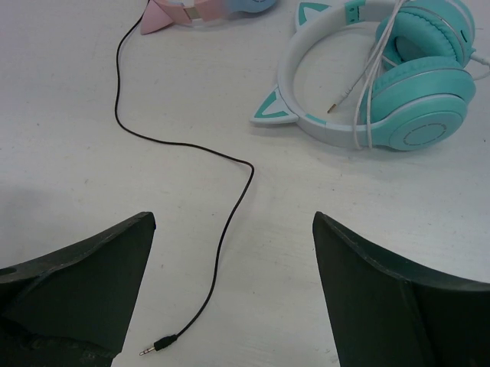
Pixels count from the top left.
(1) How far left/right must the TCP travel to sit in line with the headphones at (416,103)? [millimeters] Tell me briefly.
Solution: 141 mm to the right, more or less.
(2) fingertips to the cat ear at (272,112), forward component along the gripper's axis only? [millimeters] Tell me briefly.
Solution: 175 mm along the approach axis.
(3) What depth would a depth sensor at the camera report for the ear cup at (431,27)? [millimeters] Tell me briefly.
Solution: 253 mm.
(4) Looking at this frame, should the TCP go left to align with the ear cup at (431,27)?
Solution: Nope.
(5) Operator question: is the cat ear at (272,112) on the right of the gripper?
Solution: Yep.
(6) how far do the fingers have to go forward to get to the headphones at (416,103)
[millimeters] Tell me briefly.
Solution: Approx. 121 mm.
